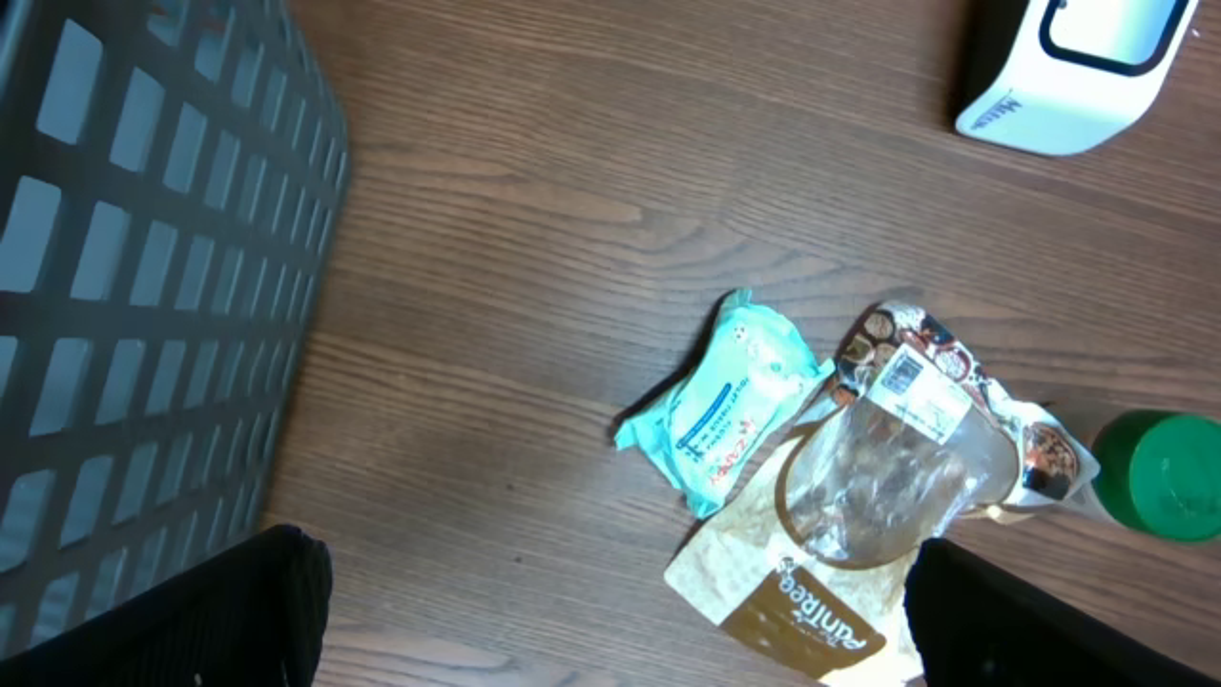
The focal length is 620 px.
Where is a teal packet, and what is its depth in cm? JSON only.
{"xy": [701, 428], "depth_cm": 35.4}
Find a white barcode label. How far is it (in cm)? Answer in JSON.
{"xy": [918, 394], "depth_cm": 35.7}
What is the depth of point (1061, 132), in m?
0.375
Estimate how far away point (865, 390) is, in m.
0.369
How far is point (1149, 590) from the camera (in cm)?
40.3
